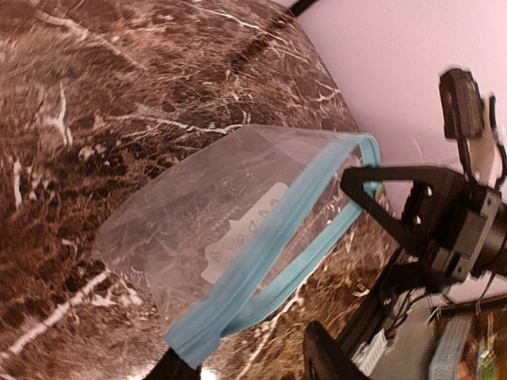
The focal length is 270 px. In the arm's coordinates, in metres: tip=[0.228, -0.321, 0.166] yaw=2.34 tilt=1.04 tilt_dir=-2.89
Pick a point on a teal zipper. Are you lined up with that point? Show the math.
Teal zipper: pixel (230, 310)
Going straight down, the gripper lands at: (136, 315)
Error right in the image: about -0.013 m (measured in the arm's xy plane; from this camera angle, the point appears right of the landing spot)
Error up in the image: about 0.010 m
Image right, in the arm's axes = (cos(yaw), sin(yaw)) = (cos(2.34), sin(2.34)) = (-0.696, 0.718)
Image up, in the arm's axes = (-sin(yaw), cos(yaw)) = (-0.718, -0.696)
Move = error right * image right + error up * image up = -0.013 * (-0.696, 0.718) + 0.010 * (-0.718, -0.696) = (0.002, -0.016) m
New position = tip + move = (0.228, -0.321) + (0.002, -0.016) = (0.230, -0.337) m
Length of the move = sqrt(0.002^2 + (-0.016)^2) = 0.016 m
Lined up (within 0.02 m)? 0.016 < 0.02, so yes
